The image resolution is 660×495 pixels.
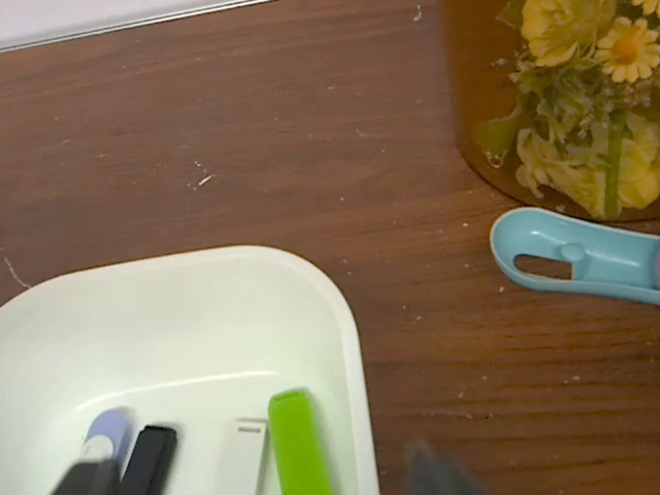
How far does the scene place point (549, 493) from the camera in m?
0.29

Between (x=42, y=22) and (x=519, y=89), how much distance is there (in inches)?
17.10

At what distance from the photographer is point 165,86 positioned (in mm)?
511

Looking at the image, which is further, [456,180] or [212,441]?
[456,180]

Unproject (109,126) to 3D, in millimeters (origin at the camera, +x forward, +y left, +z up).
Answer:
(489, 164, 84)

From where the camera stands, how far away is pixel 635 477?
0.29m

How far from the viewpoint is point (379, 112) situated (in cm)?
44.6

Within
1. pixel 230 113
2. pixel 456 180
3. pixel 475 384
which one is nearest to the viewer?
pixel 475 384

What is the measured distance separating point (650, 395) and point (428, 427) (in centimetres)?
8.6

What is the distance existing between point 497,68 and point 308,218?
131 millimetres

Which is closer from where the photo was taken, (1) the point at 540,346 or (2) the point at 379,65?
(1) the point at 540,346

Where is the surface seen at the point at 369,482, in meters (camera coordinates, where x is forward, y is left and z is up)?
(0.230, -0.010, -0.064)

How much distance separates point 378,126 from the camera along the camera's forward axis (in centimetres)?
43.8

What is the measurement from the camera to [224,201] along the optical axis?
1.371 ft

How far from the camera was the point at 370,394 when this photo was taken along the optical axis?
32.3 centimetres

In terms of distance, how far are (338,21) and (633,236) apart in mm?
287

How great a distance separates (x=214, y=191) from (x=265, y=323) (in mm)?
141

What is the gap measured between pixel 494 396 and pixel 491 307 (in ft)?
0.14

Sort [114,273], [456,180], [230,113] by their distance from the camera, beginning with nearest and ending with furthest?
[114,273]
[456,180]
[230,113]

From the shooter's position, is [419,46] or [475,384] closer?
[475,384]

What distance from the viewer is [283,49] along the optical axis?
20.19 inches

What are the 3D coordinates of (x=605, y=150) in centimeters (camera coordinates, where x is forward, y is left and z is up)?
(33.4, -12.3, 4.5)

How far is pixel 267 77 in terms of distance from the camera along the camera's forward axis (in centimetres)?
49.3
